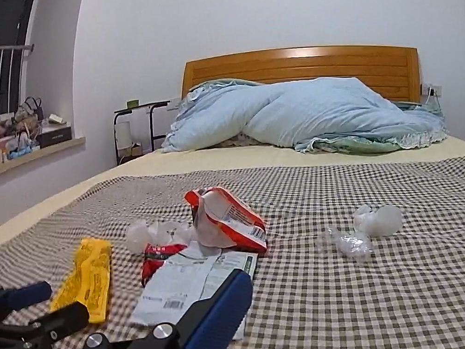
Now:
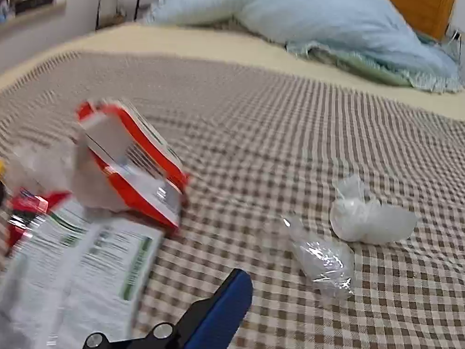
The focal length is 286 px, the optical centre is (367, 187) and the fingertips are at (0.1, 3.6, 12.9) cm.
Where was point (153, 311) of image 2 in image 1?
[260, 293]
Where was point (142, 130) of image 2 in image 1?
[234, 199]
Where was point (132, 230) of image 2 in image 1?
[238, 254]
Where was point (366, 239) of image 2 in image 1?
[376, 233]
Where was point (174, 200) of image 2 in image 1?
[262, 235]
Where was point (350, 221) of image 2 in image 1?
[363, 223]
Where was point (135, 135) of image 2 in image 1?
[231, 202]
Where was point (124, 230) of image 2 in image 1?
[232, 255]
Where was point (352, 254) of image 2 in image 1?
[370, 241]
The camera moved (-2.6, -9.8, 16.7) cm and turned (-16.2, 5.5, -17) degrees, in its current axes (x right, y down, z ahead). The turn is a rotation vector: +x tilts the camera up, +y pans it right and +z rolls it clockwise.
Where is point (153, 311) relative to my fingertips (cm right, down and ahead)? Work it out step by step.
Same point in image 1: (260, 293)
Lens distortion: too large to triangulate
Estimated depth ≈ 13.5 cm
Right of the camera ≈ -14.0 cm
Down from the camera ≈ 8.1 cm
Offset = (right, down, depth) − fingertips = (-14.0, 8.1, 13.5) − (0.1, 3.6, 12.9) = (-14.1, 4.5, 0.6) cm
Between the fingers? no
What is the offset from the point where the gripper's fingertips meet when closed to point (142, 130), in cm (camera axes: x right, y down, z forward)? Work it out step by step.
Same point in image 1: (234, 199)
Lens distortion: too large to triangulate
Estimated depth ≈ 16.9 cm
Right of the camera ≈ -17.7 cm
Down from the camera ≈ -4.5 cm
Offset = (right, down, depth) − fingertips = (-17.7, -4.5, 16.9) − (0.1, 3.6, 12.9) = (-17.8, -8.1, 4.0) cm
Between the fingers? no
